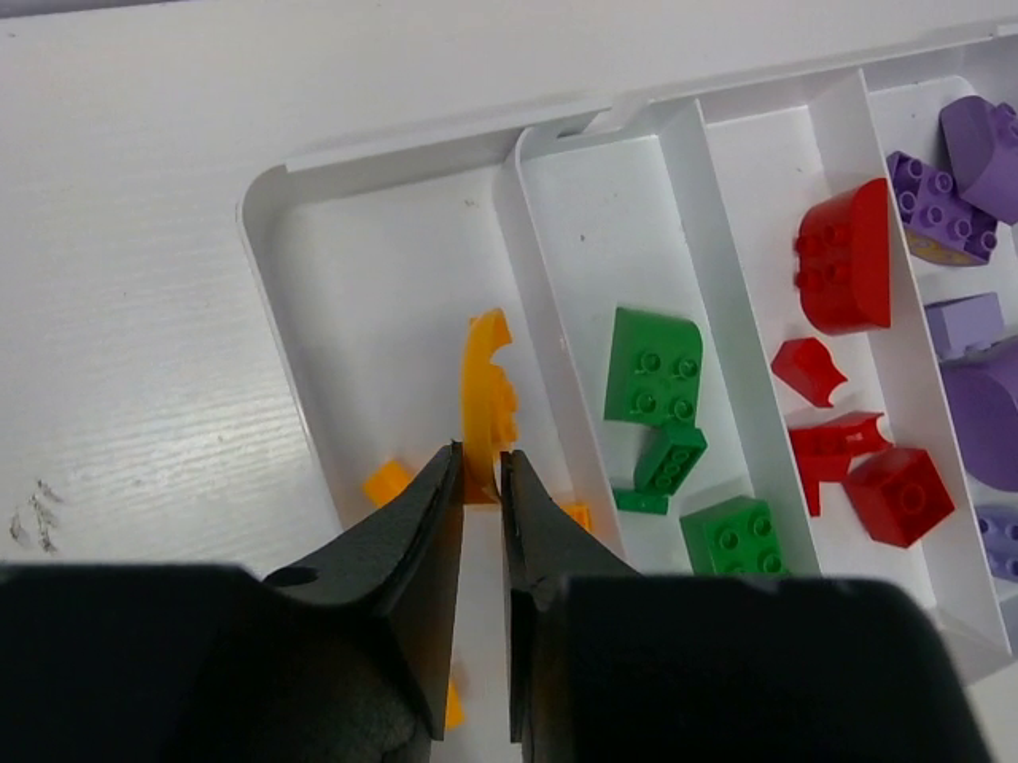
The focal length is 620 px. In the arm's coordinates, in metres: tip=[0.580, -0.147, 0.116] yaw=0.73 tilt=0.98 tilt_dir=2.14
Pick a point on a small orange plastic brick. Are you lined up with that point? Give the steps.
Small orange plastic brick: pixel (485, 390)
Going straight down, the gripper lands at: (482, 459)
Offset right in the picture: about 0.001 m
Offset up in the picture: about 0.016 m
Picture right, in the arm's axes = (cos(yaw), sin(yaw)) = (cos(0.73), sin(0.73)) = (0.745, 0.667)
Picture up, in the arm's axes = (-sin(yaw), cos(yaw)) = (-0.667, 0.745)
Move = offset right * picture right + offset up * picture up = 0.001 * (0.745, 0.667) + 0.016 * (-0.667, 0.745) = (-0.010, 0.013) m
New position = tip + move = (0.580, -0.147) + (-0.010, 0.013) = (0.570, -0.134) m
Length of the move = sqrt((-0.010)^2 + 0.013^2) = 0.016 m
Lined up (within 0.02 m)? 0.016 < 0.02, so yes
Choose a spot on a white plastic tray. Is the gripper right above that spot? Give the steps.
White plastic tray: pixel (557, 215)
Going straight down, the gripper lands at: (482, 459)
Offset right in the picture: about 0.047 m
Offset up in the picture: about 0.096 m
Picture right, in the arm's axes = (cos(yaw), sin(yaw)) = (cos(0.73), sin(0.73)) = (0.745, 0.667)
Picture up, in the arm's axes = (-sin(yaw), cos(yaw)) = (-0.667, 0.745)
Move = offset right * picture right + offset up * picture up = 0.047 * (0.745, 0.667) + 0.096 * (-0.667, 0.745) = (-0.029, 0.103) m
New position = tip + move = (0.580, -0.147) + (-0.029, 0.103) = (0.551, -0.044) m
Length of the move = sqrt((-0.029)^2 + 0.103^2) = 0.107 m
Lined up (within 0.02 m)? 0.107 >= 0.02, so no
